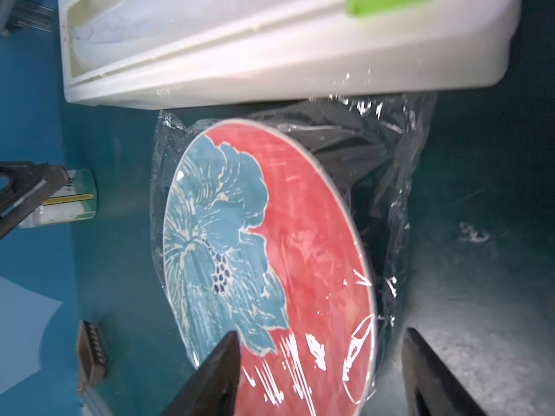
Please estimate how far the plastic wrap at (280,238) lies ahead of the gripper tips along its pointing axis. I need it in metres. about 0.086 metres
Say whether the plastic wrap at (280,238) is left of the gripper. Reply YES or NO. YES
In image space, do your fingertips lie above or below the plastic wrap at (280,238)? below
